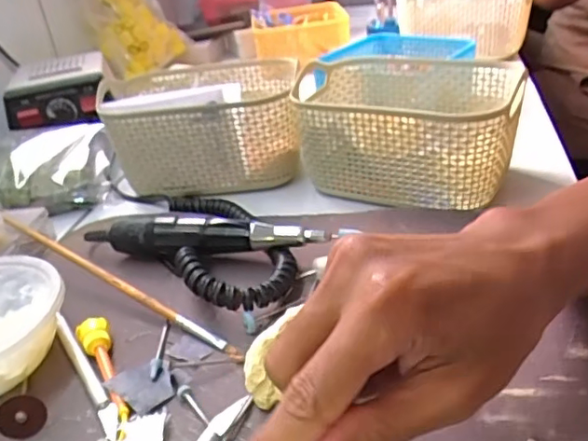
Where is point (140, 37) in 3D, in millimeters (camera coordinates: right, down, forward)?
(-217, -258, 794)

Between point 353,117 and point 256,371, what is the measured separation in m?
0.202

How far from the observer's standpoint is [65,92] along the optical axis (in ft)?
1.838

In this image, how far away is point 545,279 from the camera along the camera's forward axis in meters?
0.237

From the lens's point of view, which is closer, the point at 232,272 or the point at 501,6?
the point at 232,272

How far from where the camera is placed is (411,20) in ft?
2.433

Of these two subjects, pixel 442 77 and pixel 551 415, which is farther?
pixel 442 77

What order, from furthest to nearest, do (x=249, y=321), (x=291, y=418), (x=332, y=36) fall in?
1. (x=332, y=36)
2. (x=249, y=321)
3. (x=291, y=418)

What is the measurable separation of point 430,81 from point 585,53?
0.822m

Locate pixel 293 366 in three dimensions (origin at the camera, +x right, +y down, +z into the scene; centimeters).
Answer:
(0.0, 5.5, 21.1)

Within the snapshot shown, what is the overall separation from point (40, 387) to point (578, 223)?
291mm

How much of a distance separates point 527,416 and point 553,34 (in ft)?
3.543

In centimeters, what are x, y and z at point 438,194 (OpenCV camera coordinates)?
(10.2, -1.8, 39.8)

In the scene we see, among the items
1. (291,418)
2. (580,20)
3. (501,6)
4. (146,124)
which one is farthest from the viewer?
(580,20)

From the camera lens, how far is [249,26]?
0.873m

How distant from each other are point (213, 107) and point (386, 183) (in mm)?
144

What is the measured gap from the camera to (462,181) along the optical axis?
1.265 feet

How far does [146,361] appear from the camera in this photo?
0.320 metres

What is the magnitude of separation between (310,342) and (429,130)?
0.212m

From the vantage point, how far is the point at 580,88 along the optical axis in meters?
1.126

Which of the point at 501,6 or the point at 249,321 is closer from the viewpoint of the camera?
the point at 249,321

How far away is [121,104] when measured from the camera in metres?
0.444

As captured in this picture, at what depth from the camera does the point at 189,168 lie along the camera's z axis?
1.528ft
